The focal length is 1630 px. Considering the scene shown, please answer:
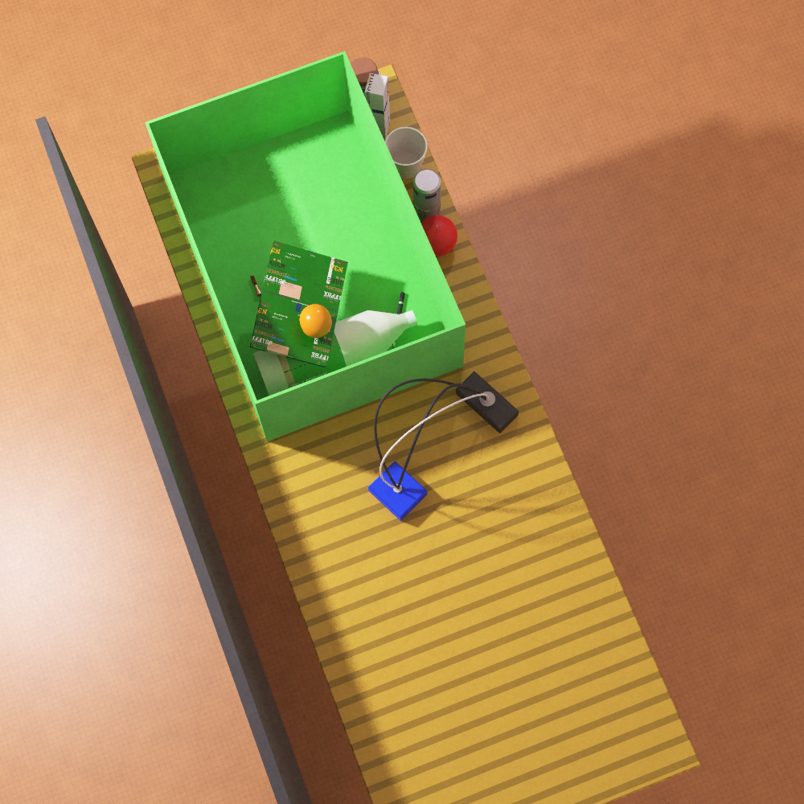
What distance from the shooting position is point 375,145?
3.107 metres

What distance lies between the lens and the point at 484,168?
404.1cm

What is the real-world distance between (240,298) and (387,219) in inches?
12.93

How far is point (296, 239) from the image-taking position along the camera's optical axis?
319.8 centimetres

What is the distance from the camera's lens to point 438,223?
10.262 feet

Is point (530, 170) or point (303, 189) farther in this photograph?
point (530, 170)

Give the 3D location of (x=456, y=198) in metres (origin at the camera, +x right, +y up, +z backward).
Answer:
(0.134, 0.501, -4.016)

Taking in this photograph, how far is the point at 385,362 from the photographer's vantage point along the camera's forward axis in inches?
114.98

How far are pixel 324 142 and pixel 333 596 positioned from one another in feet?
3.029

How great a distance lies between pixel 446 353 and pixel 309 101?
1.958 ft

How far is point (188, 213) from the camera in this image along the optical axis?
3.220 meters

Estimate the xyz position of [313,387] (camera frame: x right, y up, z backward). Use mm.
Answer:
(-158, 26, -2894)

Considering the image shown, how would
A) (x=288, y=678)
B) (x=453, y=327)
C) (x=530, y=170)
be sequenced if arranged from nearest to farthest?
(x=453, y=327) < (x=288, y=678) < (x=530, y=170)

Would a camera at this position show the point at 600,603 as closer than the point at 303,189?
Yes

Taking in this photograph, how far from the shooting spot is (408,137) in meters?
3.209

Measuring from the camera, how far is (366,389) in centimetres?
301.5

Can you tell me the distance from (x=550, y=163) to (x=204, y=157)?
3.649 feet

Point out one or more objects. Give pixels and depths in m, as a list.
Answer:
- box (379, 100): 3.118 m
- bottle (343, 352): 3.037 m
